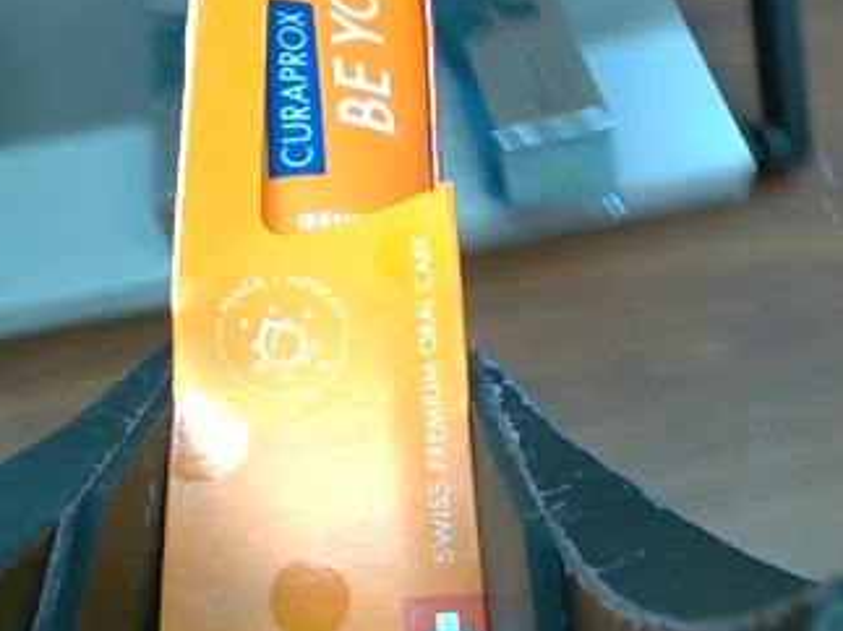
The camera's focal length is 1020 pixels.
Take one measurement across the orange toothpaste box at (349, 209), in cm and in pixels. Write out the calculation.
Actual span ≈ 3.6 cm
Edge pixels: (178, 209), (452, 209)
Apparent span = 452 − 178 = 274 px
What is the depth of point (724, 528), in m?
0.386
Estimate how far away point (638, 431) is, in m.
0.408
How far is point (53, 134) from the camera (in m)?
0.464
